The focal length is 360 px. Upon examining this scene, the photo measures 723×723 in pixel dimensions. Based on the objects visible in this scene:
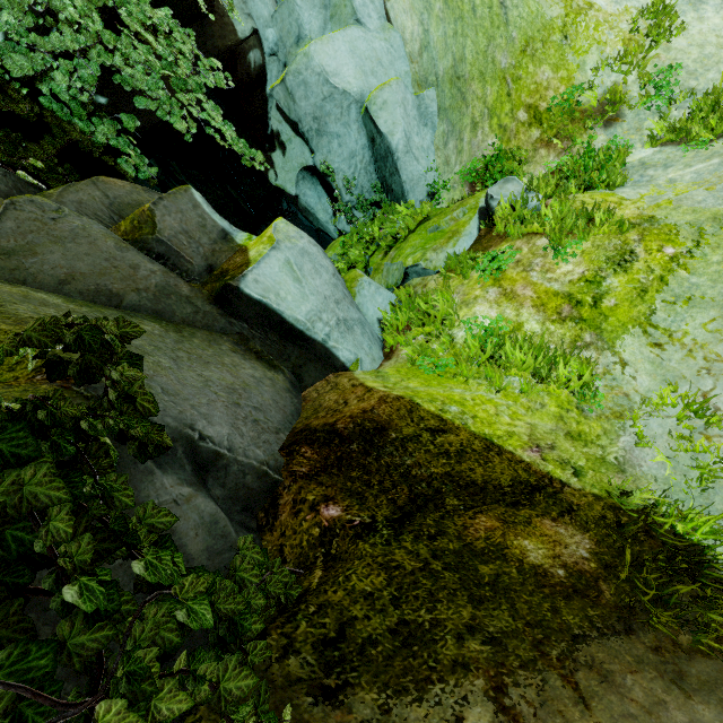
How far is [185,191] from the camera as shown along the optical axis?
4.72 meters

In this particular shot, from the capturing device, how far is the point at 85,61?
518 cm

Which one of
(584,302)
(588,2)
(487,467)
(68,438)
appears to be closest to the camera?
(68,438)

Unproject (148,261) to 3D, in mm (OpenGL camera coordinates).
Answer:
(-2238, 1051, -3799)

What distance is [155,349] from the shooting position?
2760mm

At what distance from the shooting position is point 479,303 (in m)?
5.21

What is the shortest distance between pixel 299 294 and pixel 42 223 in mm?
2472

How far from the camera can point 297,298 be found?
442 centimetres

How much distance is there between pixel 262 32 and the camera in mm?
9117

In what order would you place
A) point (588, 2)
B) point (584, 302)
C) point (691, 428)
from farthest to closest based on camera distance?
point (588, 2), point (584, 302), point (691, 428)

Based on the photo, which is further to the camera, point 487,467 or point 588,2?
point 588,2

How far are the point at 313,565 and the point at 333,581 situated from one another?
0.23 m

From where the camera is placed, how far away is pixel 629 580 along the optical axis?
2.63m

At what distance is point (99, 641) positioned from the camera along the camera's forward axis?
1.16m

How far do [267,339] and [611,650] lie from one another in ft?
12.9

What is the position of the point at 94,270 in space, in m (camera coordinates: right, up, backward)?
(-2.48, 0.84, -3.35)

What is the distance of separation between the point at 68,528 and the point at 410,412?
240 cm

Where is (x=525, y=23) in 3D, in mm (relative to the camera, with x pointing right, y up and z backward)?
(3467, 7137, -7625)

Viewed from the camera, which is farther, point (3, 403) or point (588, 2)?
point (588, 2)

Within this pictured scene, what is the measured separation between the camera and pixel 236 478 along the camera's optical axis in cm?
234

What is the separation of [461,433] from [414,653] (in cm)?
170

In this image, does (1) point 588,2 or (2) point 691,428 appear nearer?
(2) point 691,428

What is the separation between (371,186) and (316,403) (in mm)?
8811
